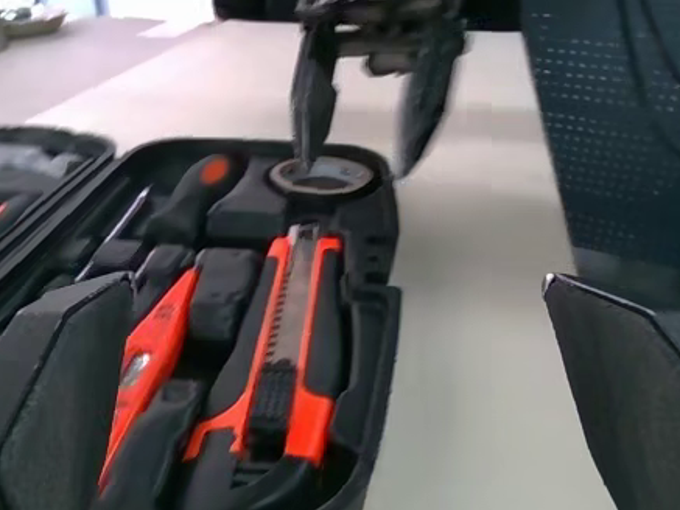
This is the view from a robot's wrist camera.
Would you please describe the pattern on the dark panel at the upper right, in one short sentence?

It has rows of small, light dots or dashes on a dark surface.

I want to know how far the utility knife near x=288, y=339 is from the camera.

The camera is 206 millimetres from the utility knife near x=288, y=339.

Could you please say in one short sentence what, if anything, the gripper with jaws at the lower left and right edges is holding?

It doesn't appear to be holding anything, as its jaws are wide open.

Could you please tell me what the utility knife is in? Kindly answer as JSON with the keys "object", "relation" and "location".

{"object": "utility knife", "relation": "in", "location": "black tool case"}

